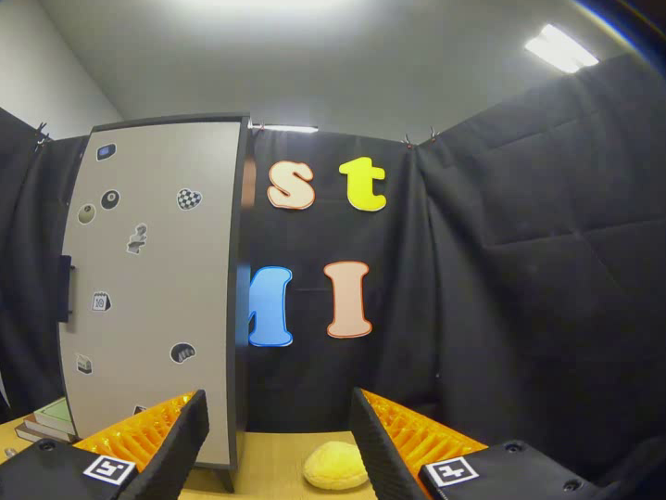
Question: Work out whether the spot at pixel column 389, row 456 or the spot at pixel column 115, row 79 is the more distant one. Tell me briefly.
Answer: The spot at pixel column 115, row 79 is further away.

Question: Please determine how far apart the spot at pixel column 434, row 475 and the spot at pixel column 115, row 79 are. No need to be exact. Tell me briefly.
Answer: That's roughly 306cm.

Question: The spot at pixel column 52, row 217 or the spot at pixel column 406, row 457, farther from camera? Tell me briefly.
Answer: The spot at pixel column 52, row 217 is further away.

Question: Depth reading at the spot at pixel column 126, row 462? No need to be exact. Tell me briefly.
Answer: Somewhere near 5cm.

Question: Estimate, in the real 3D scene, the distance from the spot at pixel column 52, row 217 to the spot at pixel column 389, row 456. No need to be exact. Tell me briefly.
Answer: Just about 101cm.

